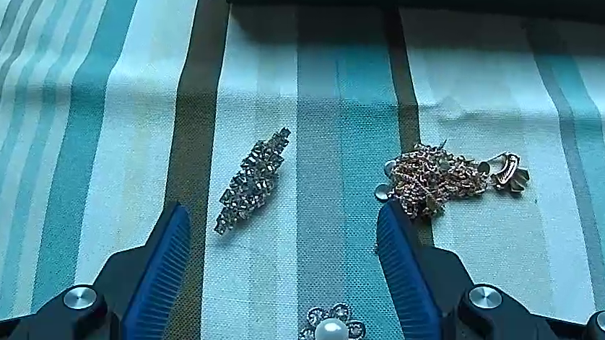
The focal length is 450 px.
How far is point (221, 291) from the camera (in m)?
0.14
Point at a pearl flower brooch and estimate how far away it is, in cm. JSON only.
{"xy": [332, 335], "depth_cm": 12.7}
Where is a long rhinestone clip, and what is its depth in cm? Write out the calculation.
Location: (251, 181)
Edges: (222, 234), (287, 128)
Size in the image = √((287 − 222)² + (234 − 128)²) = 124 px
True size ≈ 4.5 cm
Distance from the camera = focal length × true size ÷ size in the image = 450 × 4.5 ÷ 124 = 16.3 cm
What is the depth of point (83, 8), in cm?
21.7
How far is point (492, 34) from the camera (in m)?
0.20
